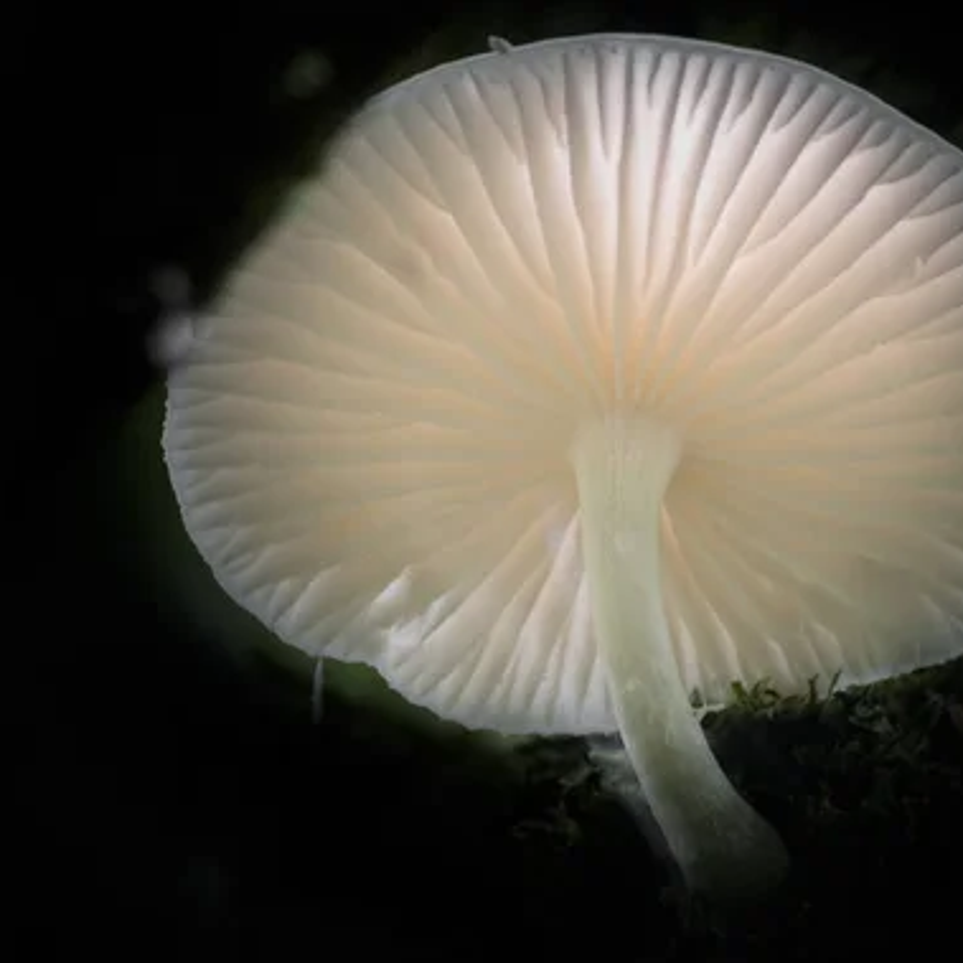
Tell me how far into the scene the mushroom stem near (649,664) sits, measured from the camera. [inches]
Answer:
It's about 2.9in away.
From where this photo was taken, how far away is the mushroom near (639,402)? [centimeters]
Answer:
It's 7.9cm away.
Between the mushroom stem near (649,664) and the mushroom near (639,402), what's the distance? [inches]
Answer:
It comes to 0.5in.
